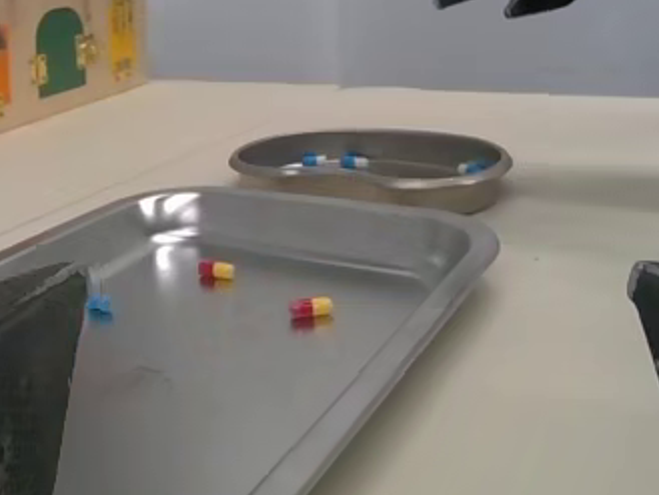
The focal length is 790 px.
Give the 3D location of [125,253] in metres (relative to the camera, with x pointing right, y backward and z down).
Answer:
(-0.106, -0.407, 0.003)

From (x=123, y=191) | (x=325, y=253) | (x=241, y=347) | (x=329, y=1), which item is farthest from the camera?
(x=329, y=1)

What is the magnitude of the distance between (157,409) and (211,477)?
4.5cm

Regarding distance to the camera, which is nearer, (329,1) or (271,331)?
(271,331)

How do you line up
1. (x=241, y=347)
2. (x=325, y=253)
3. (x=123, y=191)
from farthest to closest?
1. (x=123, y=191)
2. (x=325, y=253)
3. (x=241, y=347)

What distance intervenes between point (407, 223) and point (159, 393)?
144mm

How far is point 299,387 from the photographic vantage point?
286 millimetres

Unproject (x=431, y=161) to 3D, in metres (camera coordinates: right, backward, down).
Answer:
(0.066, -0.515, -0.056)

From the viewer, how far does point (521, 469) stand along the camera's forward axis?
0.238 m

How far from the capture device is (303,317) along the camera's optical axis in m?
0.336

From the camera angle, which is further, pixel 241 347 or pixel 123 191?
pixel 123 191

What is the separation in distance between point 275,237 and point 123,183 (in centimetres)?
18.2

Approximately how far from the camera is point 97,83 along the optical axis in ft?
2.680

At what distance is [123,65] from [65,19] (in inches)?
4.31

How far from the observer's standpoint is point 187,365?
304 mm

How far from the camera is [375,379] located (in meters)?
0.253

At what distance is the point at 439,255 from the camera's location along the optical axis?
358 mm

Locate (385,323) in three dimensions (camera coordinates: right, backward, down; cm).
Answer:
(2.3, -32.7, 3.1)

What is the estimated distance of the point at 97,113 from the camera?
2.481 feet

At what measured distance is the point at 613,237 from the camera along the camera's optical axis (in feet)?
1.309

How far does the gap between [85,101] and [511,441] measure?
2.189ft

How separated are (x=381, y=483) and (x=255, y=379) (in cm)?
7.4
